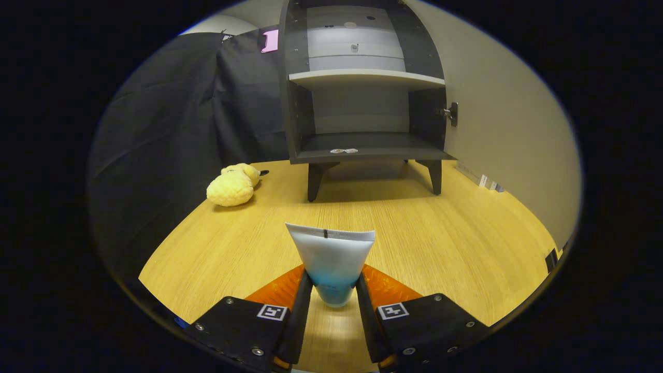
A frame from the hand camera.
Input: Can you estimate how far the spot at pixel (226, 208) is from the spot at pixel (401, 122) (meters)? Roughly is fine. Answer in JSON.
Output: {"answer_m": 0.62}
Input: Measure how far the spot at pixel (345, 111) and the spot at pixel (466, 117) are from each other. (Unit: meters) Roughly is fine. Answer in JSON.
Output: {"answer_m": 0.39}
Input: Tell me the distance from the viewpoint to the spot at pixel (226, 208). (Unit: meters) Roughly is fine. Answer in JSON.
Output: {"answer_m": 0.38}
Input: camera to the spot at pixel (221, 195) distance pls
(Unit: meters) Roughly is fine. Answer in JSON.
Output: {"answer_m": 0.35}
Input: I need to know if the spot at pixel (426, 226) is closer than 0.12 m to the camera. Answer in JSON.
Output: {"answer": false}
